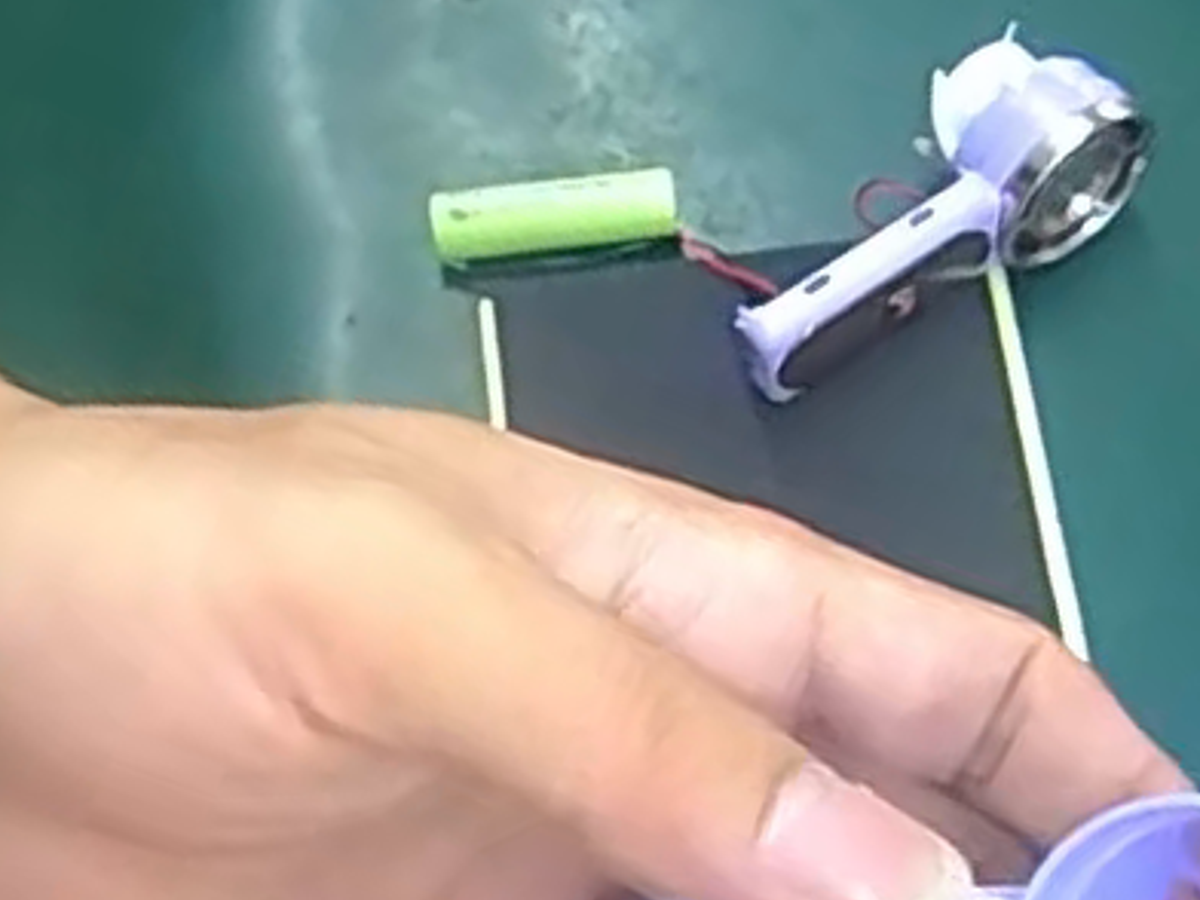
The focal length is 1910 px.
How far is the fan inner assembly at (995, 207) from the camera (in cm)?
38.7
